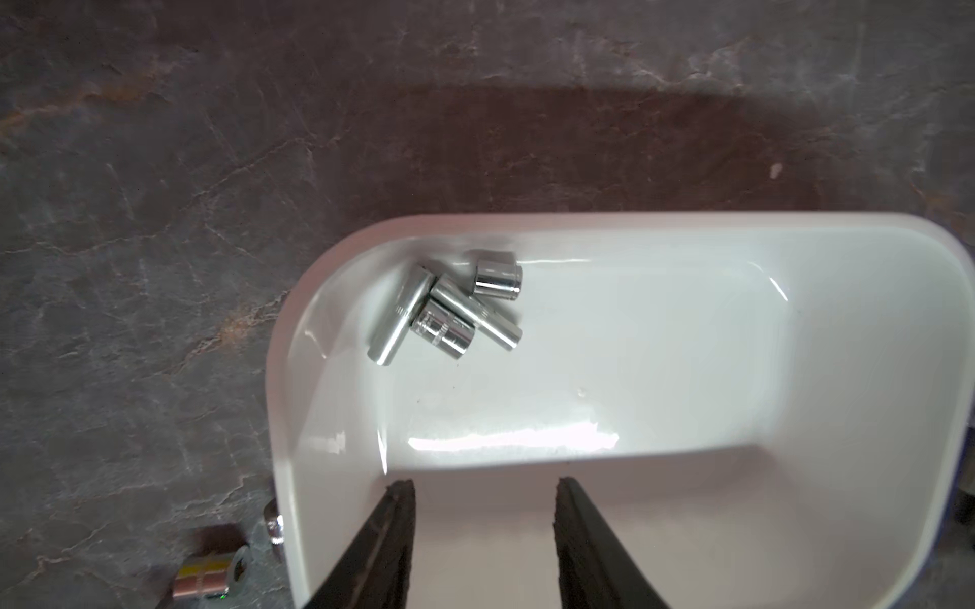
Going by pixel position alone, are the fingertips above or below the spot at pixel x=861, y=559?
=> The fingertips appear above the spot at pixel x=861, y=559 in the frame.
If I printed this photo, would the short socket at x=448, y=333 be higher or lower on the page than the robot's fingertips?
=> In the photo, the short socket at x=448, y=333 appears higher than the robot's fingertips.
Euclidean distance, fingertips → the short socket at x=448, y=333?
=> Estimated at 73 mm.
